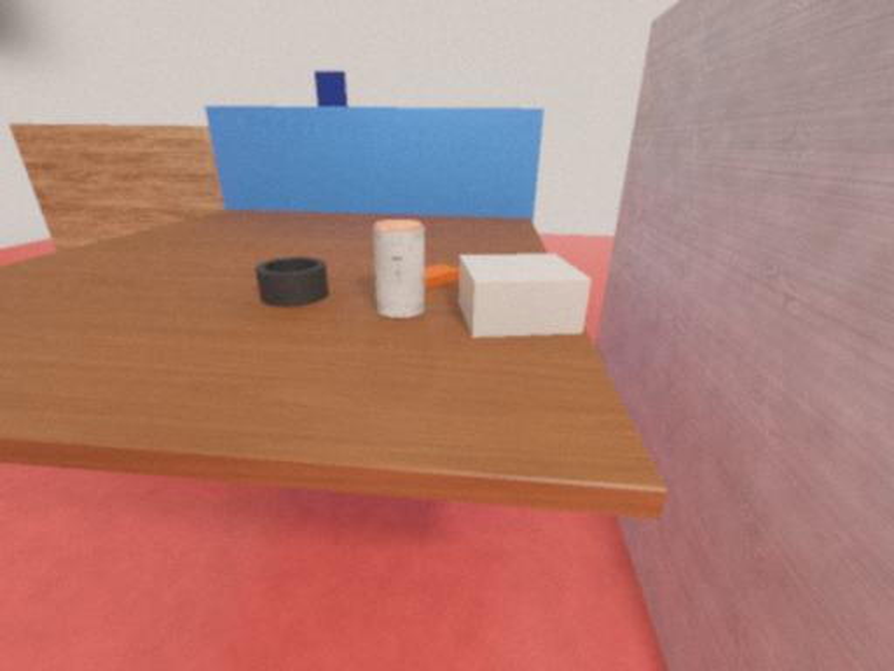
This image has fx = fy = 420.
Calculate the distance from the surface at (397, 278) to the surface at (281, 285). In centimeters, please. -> 17.6cm
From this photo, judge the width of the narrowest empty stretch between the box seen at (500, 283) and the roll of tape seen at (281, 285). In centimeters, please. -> 20.2cm
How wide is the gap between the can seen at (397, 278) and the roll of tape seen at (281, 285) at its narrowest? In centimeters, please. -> 9.8cm
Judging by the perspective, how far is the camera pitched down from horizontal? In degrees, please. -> 24 deg
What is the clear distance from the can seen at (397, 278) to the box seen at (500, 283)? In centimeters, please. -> 5.3cm
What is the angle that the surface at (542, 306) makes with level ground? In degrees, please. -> 90 deg
